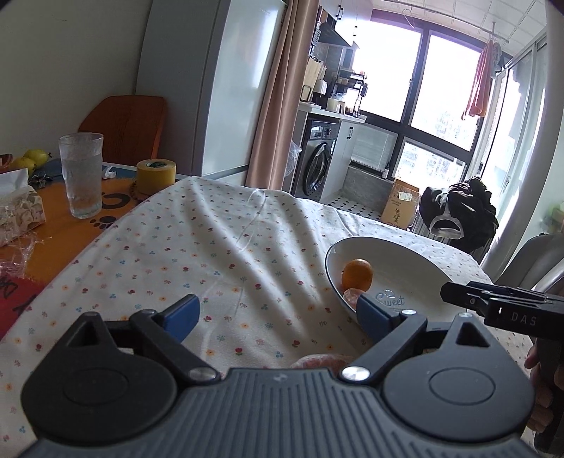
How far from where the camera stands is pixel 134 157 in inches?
34.88

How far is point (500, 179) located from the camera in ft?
4.186

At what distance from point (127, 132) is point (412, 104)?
2621mm

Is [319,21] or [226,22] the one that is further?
[319,21]

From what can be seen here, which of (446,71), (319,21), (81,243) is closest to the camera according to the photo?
(81,243)

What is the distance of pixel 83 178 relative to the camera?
0.306 m

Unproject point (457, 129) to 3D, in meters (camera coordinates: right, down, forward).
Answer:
(1.838, -1.091, 2.070)

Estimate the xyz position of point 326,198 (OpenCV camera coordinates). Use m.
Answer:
(0.465, -0.361, 2.538)

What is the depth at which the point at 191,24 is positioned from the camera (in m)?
0.745

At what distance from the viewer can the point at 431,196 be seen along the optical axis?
44.47 inches

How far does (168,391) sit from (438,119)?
9.726 ft

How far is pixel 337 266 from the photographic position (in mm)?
323

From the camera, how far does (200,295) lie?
10.43 inches

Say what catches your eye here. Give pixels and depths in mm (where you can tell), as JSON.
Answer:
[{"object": "drinking glass", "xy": [80, 176]}, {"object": "plate", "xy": [405, 261], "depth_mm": 371}, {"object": "tissue pack", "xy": [17, 208]}, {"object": "yellow tape roll", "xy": [155, 175], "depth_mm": 439}]

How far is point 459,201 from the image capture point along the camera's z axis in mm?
1039

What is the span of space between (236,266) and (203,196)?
0.703 feet

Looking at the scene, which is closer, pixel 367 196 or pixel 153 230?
pixel 153 230

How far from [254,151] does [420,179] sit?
2.138 meters
